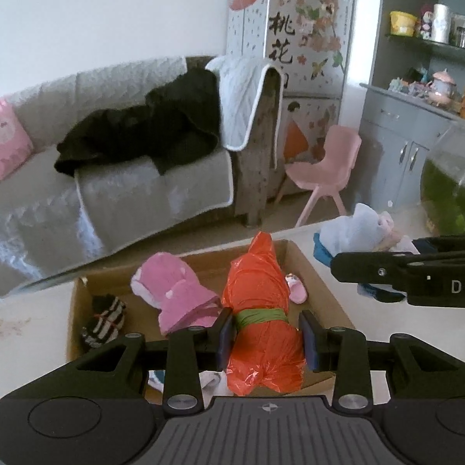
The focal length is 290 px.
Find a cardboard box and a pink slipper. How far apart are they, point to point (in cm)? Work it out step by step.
Cardboard box: pixel (211, 267), depth ≈ 41.0 cm
Pink slipper: pixel (297, 288), depth ≈ 39.5 cm
Difference in the image plane ≈ 12.5 cm
Depth difference = 41.0 - 39.5 = 1.5 cm
Distance = √(difference in the image plane² + depth difference²) = √(12.5² + 1.5²) = 12.6 cm
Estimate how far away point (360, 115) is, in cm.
130.1
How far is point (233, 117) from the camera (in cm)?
97.4
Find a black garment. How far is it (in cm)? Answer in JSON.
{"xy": [176, 127], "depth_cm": 96.8}
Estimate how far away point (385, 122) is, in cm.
117.8
